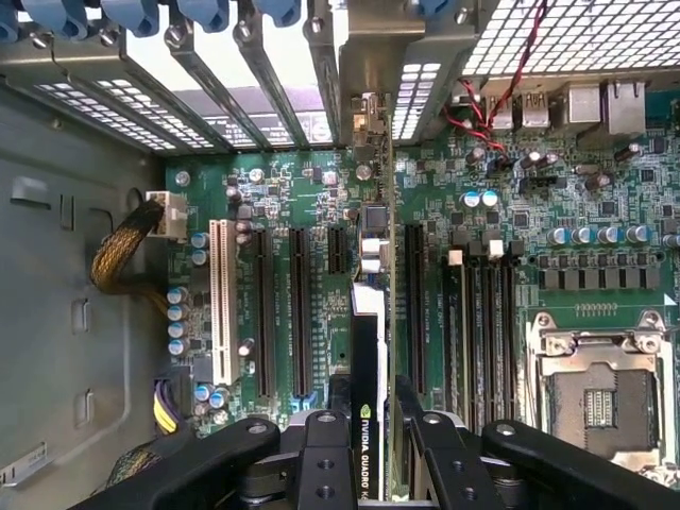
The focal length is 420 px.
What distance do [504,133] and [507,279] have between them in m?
0.075

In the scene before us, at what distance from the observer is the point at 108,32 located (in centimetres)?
11.8

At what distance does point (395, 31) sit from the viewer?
0.379ft

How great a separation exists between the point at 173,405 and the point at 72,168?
0.380ft

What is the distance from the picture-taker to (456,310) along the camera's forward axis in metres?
0.221

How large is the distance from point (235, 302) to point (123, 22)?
0.466 ft

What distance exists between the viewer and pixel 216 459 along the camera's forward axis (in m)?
0.091

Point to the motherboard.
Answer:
(309, 191)

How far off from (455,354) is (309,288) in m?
0.085

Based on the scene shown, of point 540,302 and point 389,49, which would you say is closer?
point 389,49

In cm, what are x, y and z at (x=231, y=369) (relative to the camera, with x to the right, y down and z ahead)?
(-5.6, 5.7, 21.6)

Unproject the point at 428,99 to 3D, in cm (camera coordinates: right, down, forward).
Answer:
(3.4, -6.1, 16.0)

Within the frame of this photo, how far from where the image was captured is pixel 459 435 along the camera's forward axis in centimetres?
11.1

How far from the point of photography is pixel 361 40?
0.118 meters

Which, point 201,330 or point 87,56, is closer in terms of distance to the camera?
point 87,56

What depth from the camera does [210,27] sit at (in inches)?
4.52

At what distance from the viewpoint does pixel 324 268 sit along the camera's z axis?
225mm

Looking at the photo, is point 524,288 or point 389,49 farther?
point 524,288
